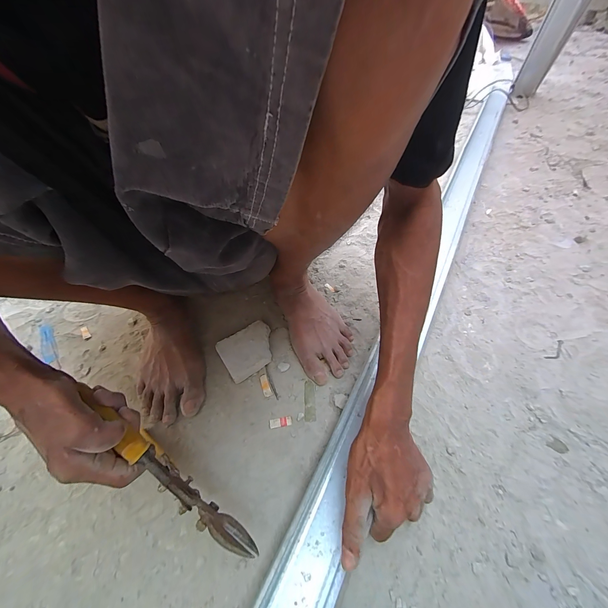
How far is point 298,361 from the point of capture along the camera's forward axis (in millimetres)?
434

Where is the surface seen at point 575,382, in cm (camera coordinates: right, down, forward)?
(39.9, 11.5, 39.1)

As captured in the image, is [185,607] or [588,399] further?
[588,399]

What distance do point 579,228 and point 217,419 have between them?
32.48 inches

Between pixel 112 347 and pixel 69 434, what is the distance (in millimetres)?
296

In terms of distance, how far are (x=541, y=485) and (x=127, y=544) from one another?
19.34 inches

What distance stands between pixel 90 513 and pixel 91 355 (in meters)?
0.233

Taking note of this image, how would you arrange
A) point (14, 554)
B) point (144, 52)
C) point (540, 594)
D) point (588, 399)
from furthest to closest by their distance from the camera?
point (588, 399), point (14, 554), point (540, 594), point (144, 52)

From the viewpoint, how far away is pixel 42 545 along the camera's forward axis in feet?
1.005

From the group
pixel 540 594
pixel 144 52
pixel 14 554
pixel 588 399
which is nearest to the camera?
pixel 144 52

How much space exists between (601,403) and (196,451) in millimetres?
568

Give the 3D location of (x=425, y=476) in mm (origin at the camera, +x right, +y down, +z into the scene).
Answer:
(128, 182, 281)

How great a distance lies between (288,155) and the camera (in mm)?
132

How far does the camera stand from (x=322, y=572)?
27.7cm

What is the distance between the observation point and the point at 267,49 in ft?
0.309

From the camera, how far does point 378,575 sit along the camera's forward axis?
0.281 metres

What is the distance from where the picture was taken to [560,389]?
0.385 metres

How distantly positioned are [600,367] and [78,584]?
73.2 centimetres

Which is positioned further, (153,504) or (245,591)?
(153,504)

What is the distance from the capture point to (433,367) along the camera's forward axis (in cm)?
41.7

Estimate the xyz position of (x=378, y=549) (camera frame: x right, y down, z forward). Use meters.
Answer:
(0.082, 0.272, 0.294)

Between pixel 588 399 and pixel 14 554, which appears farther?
pixel 588 399

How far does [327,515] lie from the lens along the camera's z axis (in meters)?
0.306
